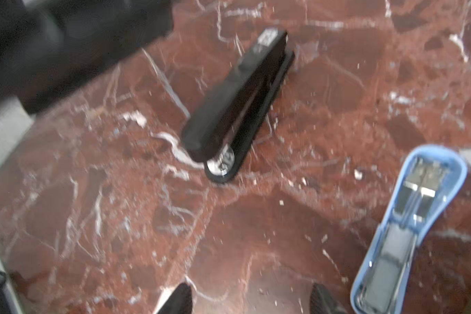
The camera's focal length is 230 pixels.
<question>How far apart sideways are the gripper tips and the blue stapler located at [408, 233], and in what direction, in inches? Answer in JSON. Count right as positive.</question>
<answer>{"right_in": 4.1}</answer>
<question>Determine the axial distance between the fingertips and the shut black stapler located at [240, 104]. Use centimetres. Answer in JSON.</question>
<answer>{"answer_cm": 13.6}</answer>
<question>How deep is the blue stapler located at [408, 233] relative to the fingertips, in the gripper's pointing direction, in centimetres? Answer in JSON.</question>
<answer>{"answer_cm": 5.1}</answer>
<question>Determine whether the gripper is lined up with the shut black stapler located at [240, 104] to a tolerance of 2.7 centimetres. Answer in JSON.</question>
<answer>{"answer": false}</answer>
